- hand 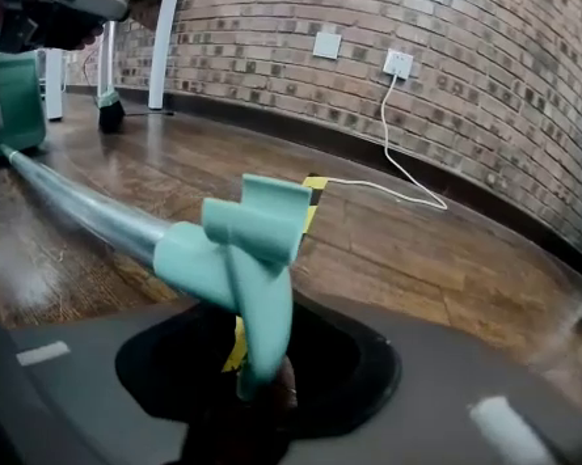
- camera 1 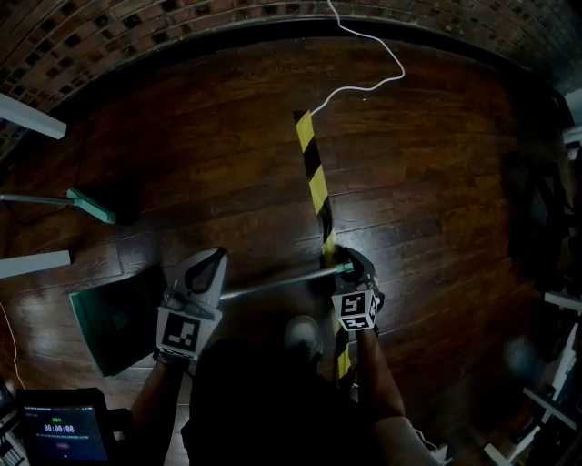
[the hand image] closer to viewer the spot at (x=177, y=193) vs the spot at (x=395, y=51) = spot at (x=177, y=193)
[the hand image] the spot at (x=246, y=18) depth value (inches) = 19.4
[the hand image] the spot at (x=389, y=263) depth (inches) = 9.9
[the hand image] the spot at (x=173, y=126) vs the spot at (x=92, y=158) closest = spot at (x=92, y=158)
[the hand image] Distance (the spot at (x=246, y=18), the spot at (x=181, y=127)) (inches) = 21.3
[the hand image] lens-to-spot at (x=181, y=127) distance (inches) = 21.5
